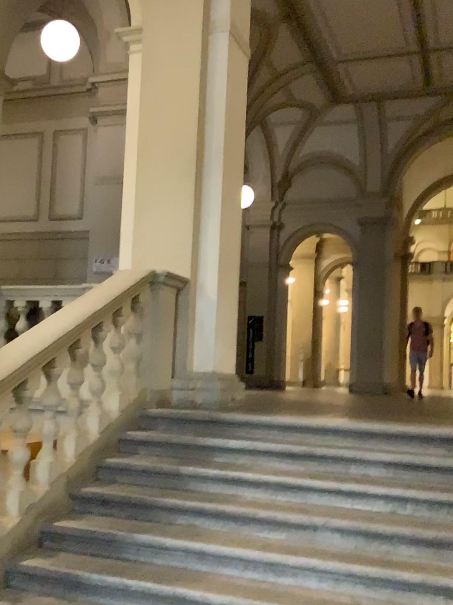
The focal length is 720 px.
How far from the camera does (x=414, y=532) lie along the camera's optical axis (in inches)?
147

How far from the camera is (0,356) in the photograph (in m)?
3.83

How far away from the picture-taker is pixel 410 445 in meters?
4.54

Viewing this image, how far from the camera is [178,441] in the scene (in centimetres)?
485

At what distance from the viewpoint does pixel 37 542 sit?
12.7ft

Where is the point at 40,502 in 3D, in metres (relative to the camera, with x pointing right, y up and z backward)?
(-1.07, -1.14, -4.08)

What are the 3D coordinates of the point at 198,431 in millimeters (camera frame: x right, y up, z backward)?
(-192, -891, -4975)

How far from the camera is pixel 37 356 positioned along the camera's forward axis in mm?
4005

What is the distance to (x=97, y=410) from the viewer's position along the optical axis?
15.5 feet

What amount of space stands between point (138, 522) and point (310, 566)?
3.29 feet

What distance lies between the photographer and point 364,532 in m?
3.79

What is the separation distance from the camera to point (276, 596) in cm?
336

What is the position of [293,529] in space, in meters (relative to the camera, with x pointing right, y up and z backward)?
(0.36, -1.22, -3.87)
